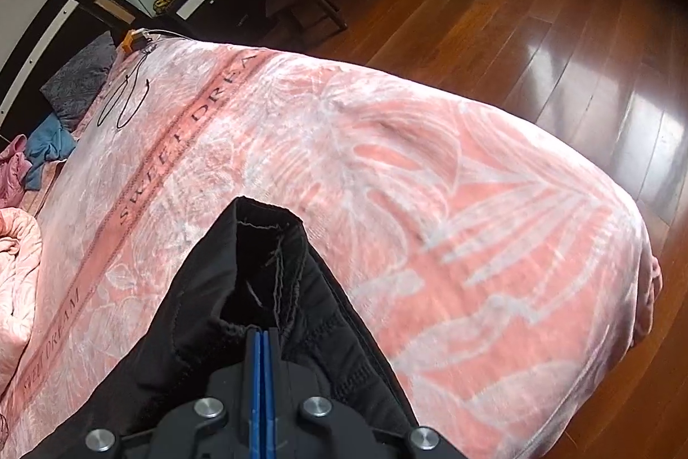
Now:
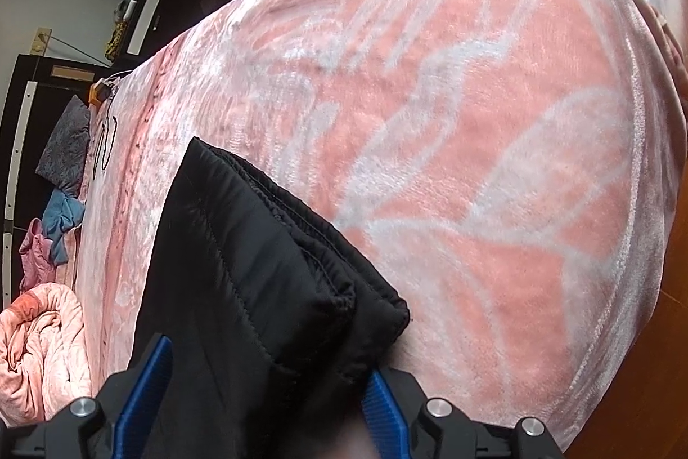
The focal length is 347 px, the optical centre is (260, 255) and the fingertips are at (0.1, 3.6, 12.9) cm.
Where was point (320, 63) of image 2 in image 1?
[420, 234]
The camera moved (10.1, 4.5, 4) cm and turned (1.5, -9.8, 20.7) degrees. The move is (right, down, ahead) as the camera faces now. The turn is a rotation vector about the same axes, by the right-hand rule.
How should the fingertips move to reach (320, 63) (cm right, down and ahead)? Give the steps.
In image 1: (420, 234)
Lens distortion: large, but it has little effect on this depth
Corrected for the turn = (420, 234) rotated by (-1.5, 9.8, -20.7) degrees = (478, 170)
Shift in x = 478 − 320 = 158 px
Pixels from centre = 478 − 260 = 218 px
Depth = (focal length × move right − pixels from centre × move ahead) / shift = (347 × 10.1 − 218 × 4) / 158 = (3504.7 − 872) / 158 = 2632.7 / 158 = 16.7 cm
Right of the camera ≈ 3.3 cm
Down from the camera ≈ -10.5 cm
Offset = (right, down, depth) − fingertips = (3.3, -10.5, 16.7) − (0.1, 3.6, 12.9) = (3.2, -14.1, 3.8) cm
Would closing now pinch that exact spot? no
